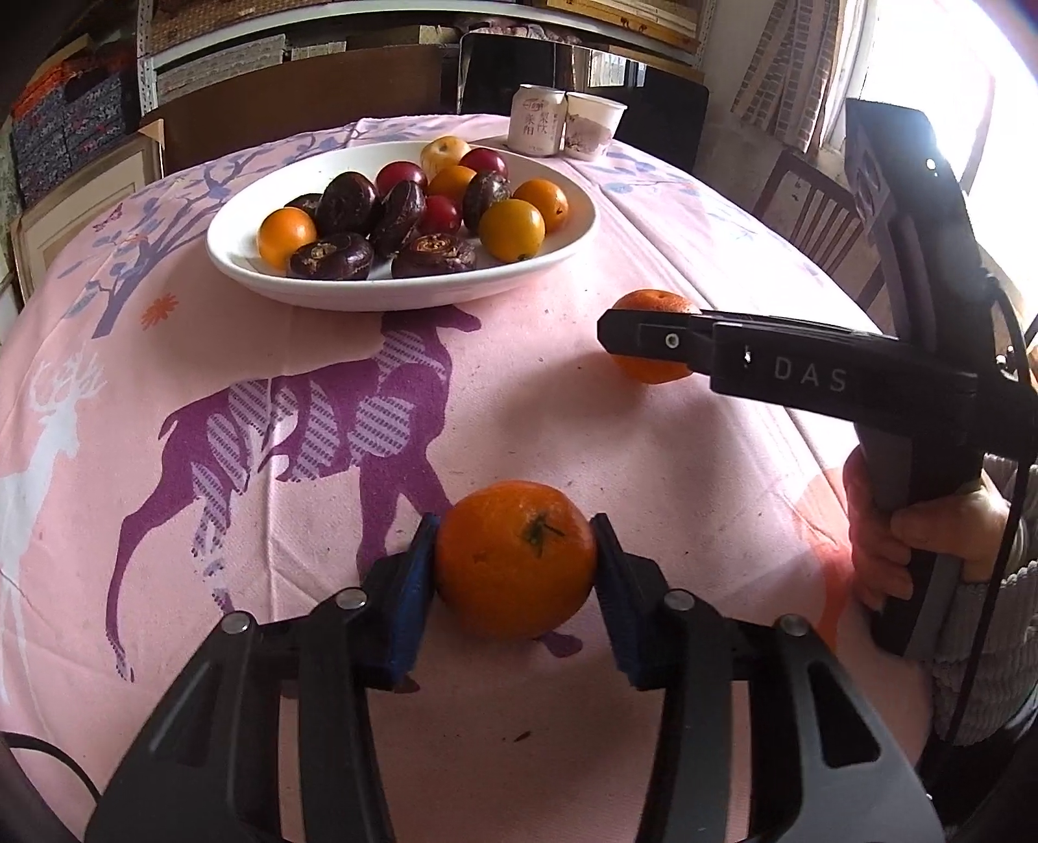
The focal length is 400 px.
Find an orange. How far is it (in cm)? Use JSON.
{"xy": [513, 569], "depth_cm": 9.1}
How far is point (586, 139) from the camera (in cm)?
38.3
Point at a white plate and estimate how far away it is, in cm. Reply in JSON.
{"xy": [232, 229], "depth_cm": 18.4}
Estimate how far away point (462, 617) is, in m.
0.10
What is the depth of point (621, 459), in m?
0.15
